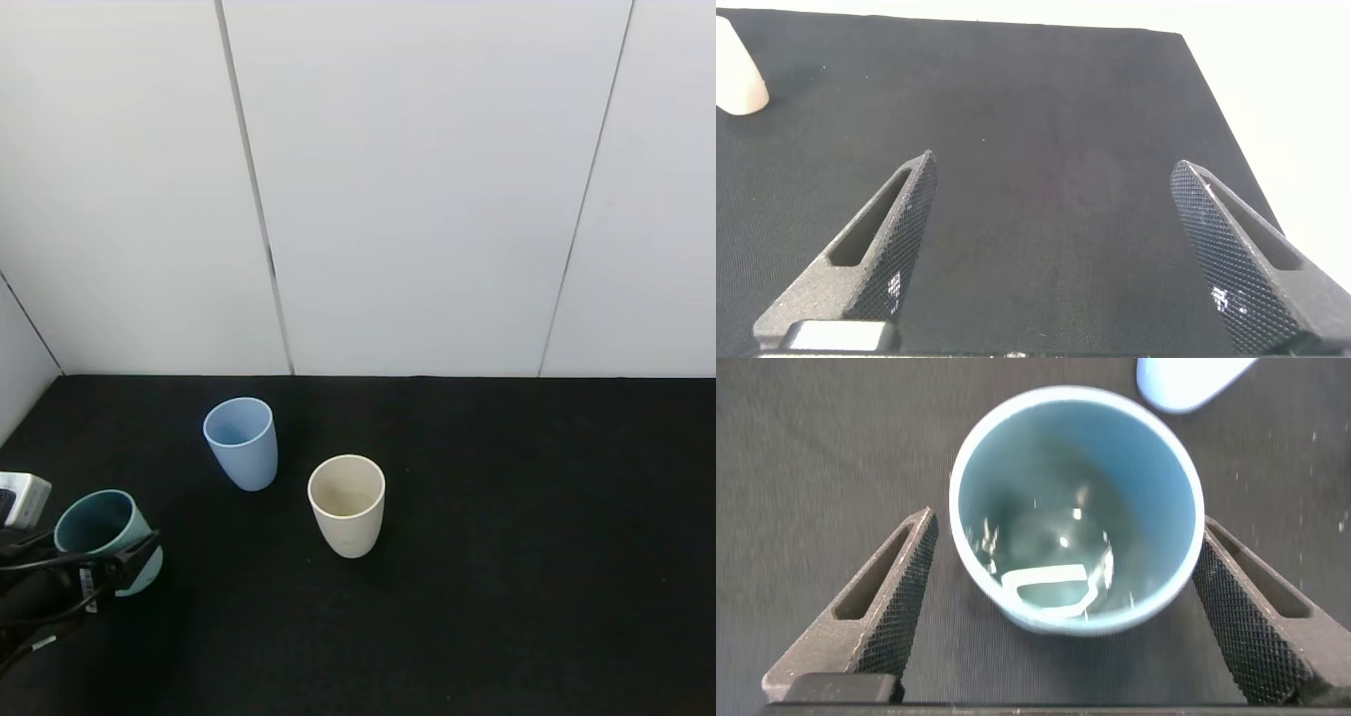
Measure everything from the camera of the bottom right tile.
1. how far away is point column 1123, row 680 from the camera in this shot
Roughly 16.5 centimetres from the viewpoint.
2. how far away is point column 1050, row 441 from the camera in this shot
Roughly 11.7 centimetres from the viewpoint.
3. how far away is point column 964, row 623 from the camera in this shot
Roughly 17.3 centimetres from the viewpoint.
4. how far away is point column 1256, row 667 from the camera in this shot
Roughly 8.3 centimetres from the viewpoint.
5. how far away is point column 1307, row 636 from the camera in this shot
Roughly 7.4 centimetres from the viewpoint.
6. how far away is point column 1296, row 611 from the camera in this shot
Roughly 8.2 centimetres from the viewpoint.
